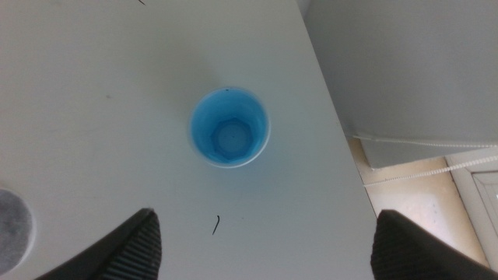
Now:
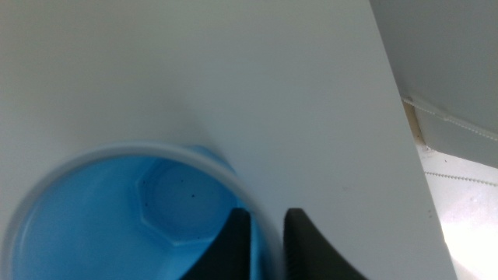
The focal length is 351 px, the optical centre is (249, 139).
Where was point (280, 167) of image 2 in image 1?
[274, 104]
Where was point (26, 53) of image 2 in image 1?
[163, 53]
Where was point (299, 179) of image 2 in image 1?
[283, 109]
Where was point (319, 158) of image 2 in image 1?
[291, 100]
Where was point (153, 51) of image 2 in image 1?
[220, 54]
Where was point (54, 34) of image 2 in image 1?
[176, 46]
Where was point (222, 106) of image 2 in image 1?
[248, 77]
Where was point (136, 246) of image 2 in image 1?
[211, 130]
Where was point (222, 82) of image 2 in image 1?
[249, 67]
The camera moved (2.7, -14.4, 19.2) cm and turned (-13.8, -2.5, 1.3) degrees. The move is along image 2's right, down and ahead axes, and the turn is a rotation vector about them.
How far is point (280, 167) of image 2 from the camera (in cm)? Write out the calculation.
Same point in image 1: (274, 104)
Lens distortion: small
Without the rotation = (274, 104) rotated by (13.8, 2.5, -1.3) degrees = (290, 14)
Disparity in y = 14 - 167 = -153 px
Pixels from centre = 14 - 139 = -125 px
Depth = (focal length × move down - pixels from centre × move ahead) / disparity = (351 × (-14.4) - (-125) × 19.2) / (-153) = (-5054.4 - (-2400)) / (-153) = -2654.4 / (-153) = 17.3 cm
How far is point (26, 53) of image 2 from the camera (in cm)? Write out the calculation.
Same point in image 1: (163, 53)
Lens distortion: small
Without the rotation = (163, 53) rotated by (13.8, 2.5, -1.3) degrees = (169, -41)
Disparity in x = 169 - 26 = 143 px
Pixels from centre = 169 - 249 = -80 px
Depth = (focal length × move right - pixels from centre × move ahead) / disparity = (351 × 2.7 - (-80) × 19.2) / 143 = (947.7 - (-1536)) / 143 = 2483.7 / 143 = 17.4 cm
